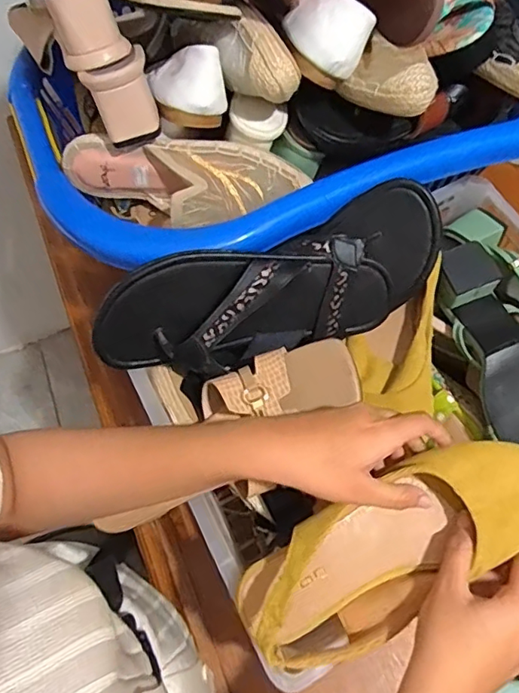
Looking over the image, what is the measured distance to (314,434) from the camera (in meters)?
0.360

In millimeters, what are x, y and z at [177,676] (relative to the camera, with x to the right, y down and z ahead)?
(-58, 229, 400)

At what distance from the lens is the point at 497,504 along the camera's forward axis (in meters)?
0.382

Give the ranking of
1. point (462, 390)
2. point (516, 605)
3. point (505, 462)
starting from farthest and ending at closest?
point (462, 390)
point (505, 462)
point (516, 605)

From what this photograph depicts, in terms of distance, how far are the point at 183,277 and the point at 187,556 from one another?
29.4cm

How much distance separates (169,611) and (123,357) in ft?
0.705

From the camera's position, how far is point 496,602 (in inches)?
13.89

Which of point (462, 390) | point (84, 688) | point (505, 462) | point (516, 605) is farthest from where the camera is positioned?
point (462, 390)

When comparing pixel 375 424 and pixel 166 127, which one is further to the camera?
pixel 166 127

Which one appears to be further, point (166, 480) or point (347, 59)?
point (347, 59)

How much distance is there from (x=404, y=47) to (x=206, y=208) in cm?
22.5

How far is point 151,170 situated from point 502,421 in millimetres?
387

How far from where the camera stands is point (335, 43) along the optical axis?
1.369 ft

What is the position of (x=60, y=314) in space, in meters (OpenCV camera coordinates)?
(-0.539, -0.090, 1.454)

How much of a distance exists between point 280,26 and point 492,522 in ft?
1.422

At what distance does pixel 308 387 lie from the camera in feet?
1.424

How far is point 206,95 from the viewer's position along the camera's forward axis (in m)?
0.443

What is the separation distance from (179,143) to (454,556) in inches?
15.73

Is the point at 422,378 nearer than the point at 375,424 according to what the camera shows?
No

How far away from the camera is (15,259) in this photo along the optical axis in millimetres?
1249

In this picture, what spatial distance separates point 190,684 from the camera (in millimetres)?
409

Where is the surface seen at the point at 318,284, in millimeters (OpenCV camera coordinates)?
(53, -56, 474)

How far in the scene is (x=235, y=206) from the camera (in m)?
0.483
